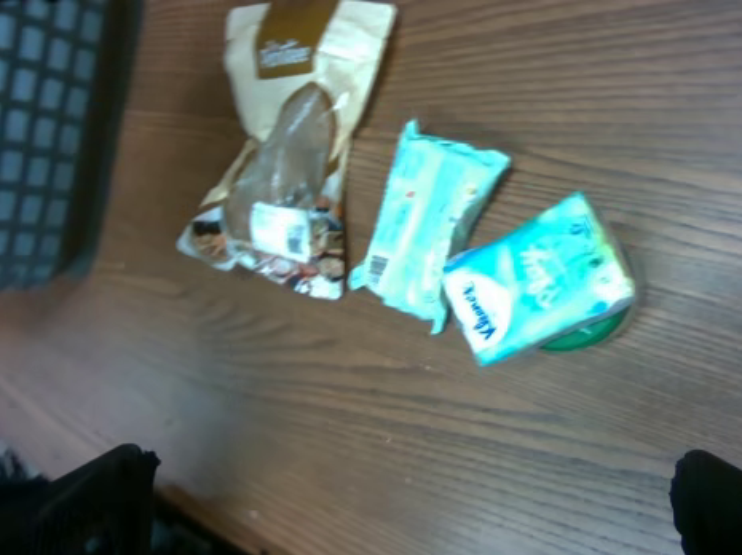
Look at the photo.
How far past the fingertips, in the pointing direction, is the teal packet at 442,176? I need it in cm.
26.2
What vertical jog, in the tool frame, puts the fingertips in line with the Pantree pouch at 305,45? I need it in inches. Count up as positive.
2.9
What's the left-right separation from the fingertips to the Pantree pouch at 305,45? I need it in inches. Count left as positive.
3.6
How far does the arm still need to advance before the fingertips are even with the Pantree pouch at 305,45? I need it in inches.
13.5
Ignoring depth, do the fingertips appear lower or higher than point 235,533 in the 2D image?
higher
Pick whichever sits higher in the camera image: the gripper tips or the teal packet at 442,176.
the teal packet at 442,176
